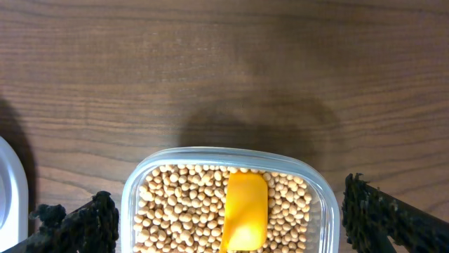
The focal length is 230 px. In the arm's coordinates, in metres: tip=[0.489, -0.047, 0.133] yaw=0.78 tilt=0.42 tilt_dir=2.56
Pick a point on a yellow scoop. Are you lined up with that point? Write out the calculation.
Yellow scoop: pixel (243, 237)
Spot straight below the gripper: (232, 169)
Error right in the image ≈ 0.009 m
Error up in the image ≈ -0.046 m
Image right, in the arm's axes = (cos(yaw), sin(yaw)) = (cos(0.78), sin(0.78)) = (0.711, 0.703)
Image up, in the arm's axes = (-sin(yaw), cos(yaw)) = (-0.703, 0.711)
Move = error right * image right + error up * image up = 0.009 * (0.711, 0.703) + (-0.046) * (-0.703, 0.711) = (0.039, -0.026) m
Target = tip + move = (0.489, -0.047) + (0.039, -0.026) = (0.528, -0.073) m
Distance to move = sqrt(0.039^2 + (-0.026)^2) = 0.047 m
Lined up (within 0.02 m)? 0.047 >= 0.02, so no
